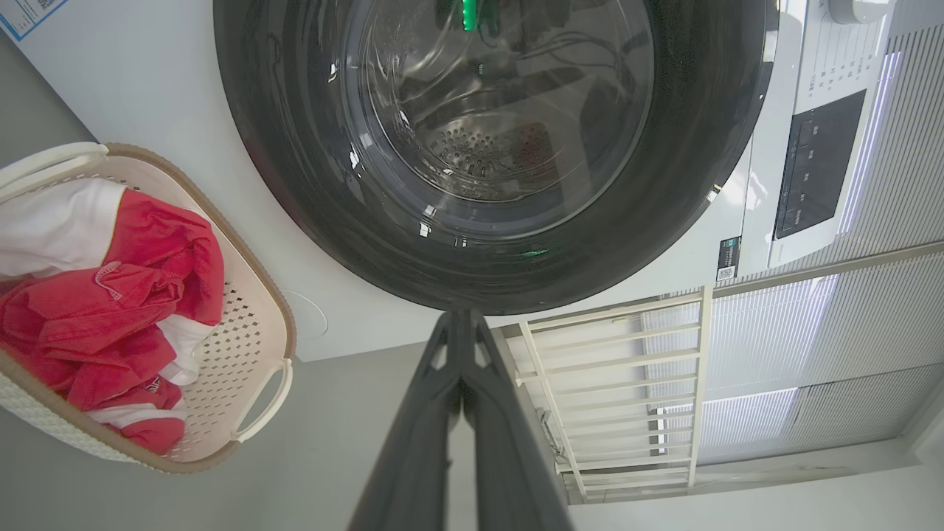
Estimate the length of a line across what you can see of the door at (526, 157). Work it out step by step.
Real span ~ 47.0 cm
Edges: (251, 157), (738, 157)
Apparent span = 738 - 251 = 487 px
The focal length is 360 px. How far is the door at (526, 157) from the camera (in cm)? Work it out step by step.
Depth = focal length * real span / apparent span = 360 * 47.0 / 487 = 34.7 cm
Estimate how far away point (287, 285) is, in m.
0.51
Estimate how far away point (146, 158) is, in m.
0.32
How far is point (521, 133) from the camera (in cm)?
40.2
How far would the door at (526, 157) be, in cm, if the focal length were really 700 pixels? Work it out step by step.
Depth = focal length * real span / apparent span = 700 * 47.0 / 487 = 67.6 cm
